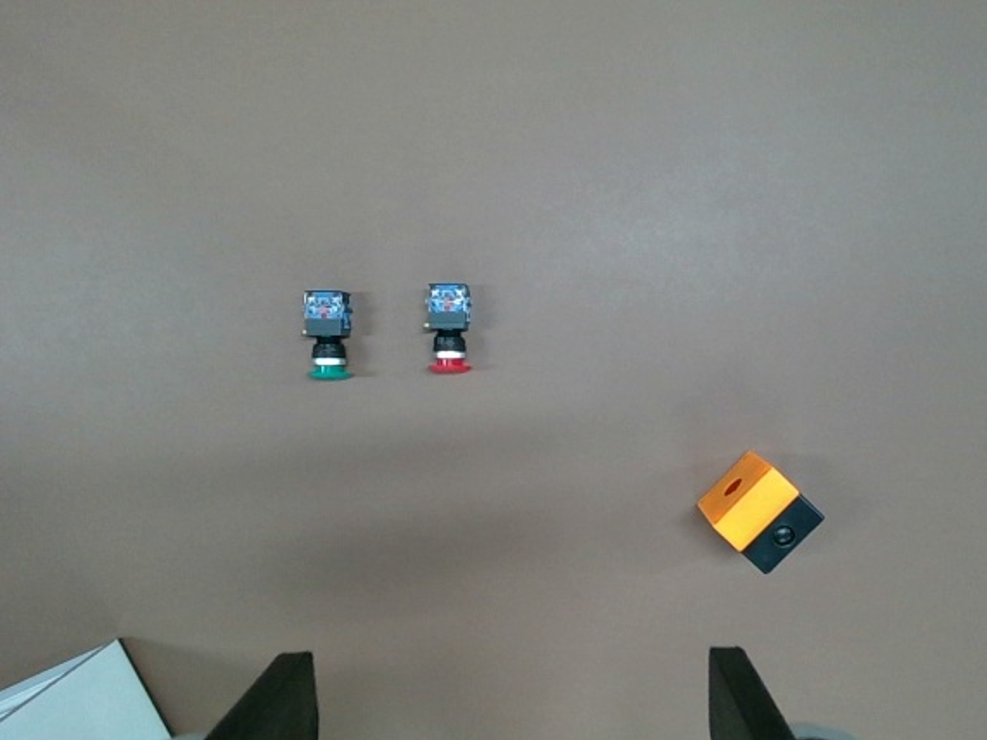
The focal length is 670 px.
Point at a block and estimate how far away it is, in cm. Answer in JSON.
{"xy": [757, 510], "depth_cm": 56.4}
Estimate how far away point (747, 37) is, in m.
0.576
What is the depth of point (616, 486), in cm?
64.0
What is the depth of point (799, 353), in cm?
61.8
